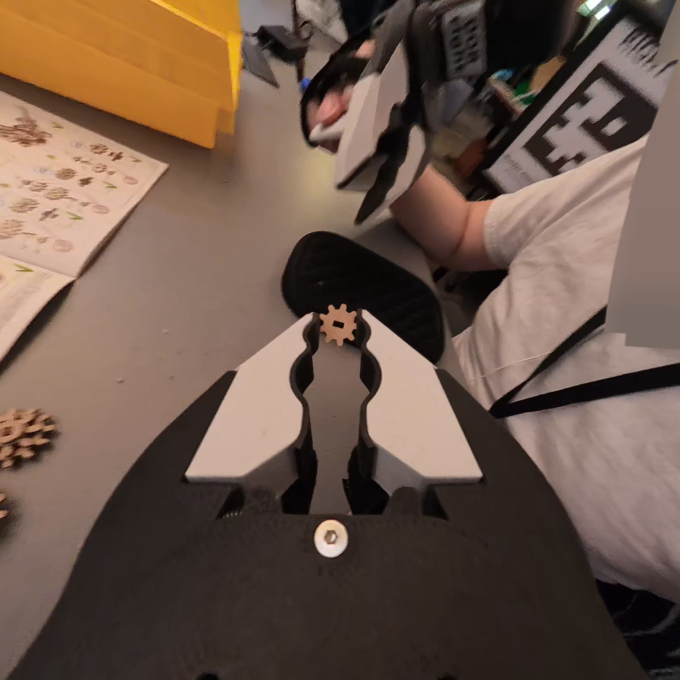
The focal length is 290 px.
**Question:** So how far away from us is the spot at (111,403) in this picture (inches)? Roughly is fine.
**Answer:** 7in

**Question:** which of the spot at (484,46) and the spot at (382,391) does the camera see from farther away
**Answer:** the spot at (484,46)

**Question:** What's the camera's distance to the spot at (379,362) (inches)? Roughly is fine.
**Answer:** 4in

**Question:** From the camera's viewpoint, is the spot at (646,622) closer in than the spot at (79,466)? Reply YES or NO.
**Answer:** NO

